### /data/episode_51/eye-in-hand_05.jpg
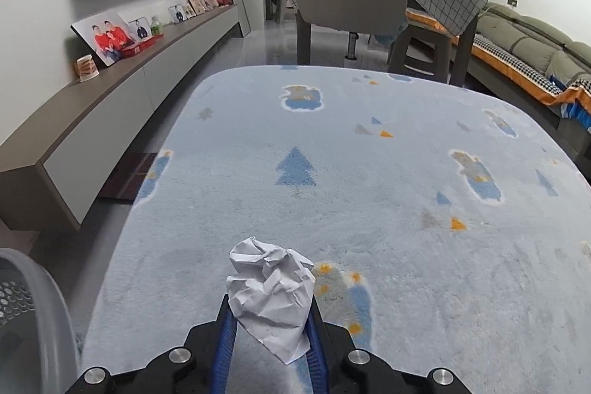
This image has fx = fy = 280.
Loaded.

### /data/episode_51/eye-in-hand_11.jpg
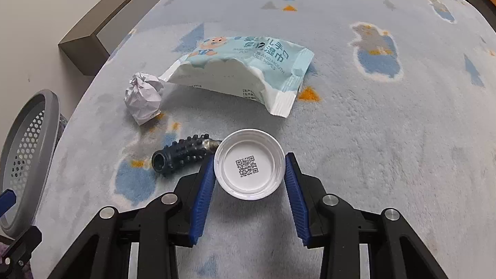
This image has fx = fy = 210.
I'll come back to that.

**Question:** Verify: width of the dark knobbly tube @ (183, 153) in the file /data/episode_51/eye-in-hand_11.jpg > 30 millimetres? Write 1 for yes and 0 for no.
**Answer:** 0

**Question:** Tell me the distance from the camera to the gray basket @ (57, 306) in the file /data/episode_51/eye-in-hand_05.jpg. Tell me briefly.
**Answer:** Looks like 148 millimetres.

